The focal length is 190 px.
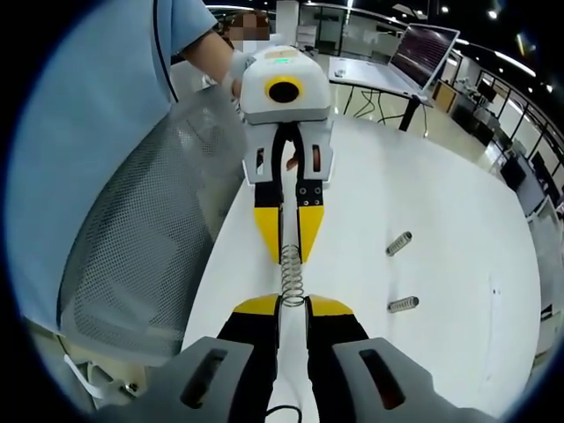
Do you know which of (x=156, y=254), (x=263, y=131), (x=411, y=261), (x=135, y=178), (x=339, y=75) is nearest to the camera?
(x=263, y=131)

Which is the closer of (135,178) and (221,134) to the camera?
(135,178)

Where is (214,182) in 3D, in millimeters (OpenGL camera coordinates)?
(-129, 56, -301)

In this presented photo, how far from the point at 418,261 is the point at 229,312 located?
0.296 meters

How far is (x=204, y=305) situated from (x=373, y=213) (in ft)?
0.977

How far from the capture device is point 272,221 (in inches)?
5.93

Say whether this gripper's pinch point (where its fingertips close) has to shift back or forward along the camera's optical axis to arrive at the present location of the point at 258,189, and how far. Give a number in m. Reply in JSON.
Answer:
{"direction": "forward", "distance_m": 0.029}

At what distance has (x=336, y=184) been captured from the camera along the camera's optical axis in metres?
0.330

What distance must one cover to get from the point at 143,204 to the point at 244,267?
0.538 feet

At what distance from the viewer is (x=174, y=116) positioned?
216 mm

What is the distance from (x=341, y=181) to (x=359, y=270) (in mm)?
166

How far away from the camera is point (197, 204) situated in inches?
10.79

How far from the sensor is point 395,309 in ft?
0.641

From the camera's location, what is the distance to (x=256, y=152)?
155 mm

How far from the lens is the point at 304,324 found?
0.671 feet

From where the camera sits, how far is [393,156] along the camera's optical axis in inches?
15.35

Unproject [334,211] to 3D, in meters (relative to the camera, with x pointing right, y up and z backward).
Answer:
(0.073, 0.005, -0.298)

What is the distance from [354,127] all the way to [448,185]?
305 millimetres

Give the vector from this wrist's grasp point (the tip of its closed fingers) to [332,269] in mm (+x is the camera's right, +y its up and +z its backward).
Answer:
(56, -13, -120)

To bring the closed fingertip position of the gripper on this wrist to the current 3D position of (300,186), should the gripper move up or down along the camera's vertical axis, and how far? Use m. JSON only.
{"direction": "up", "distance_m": 0.086}

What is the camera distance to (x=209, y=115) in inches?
10.61

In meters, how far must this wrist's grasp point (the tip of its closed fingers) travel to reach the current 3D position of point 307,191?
0.087

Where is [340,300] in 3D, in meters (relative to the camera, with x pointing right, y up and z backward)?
(0.067, -0.112, -0.221)

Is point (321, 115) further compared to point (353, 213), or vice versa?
point (353, 213)

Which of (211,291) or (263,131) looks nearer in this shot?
(263,131)

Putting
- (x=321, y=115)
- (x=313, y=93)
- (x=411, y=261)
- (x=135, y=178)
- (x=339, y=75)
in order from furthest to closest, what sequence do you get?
(x=339, y=75) > (x=411, y=261) > (x=135, y=178) > (x=321, y=115) > (x=313, y=93)

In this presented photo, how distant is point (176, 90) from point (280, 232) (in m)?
0.279
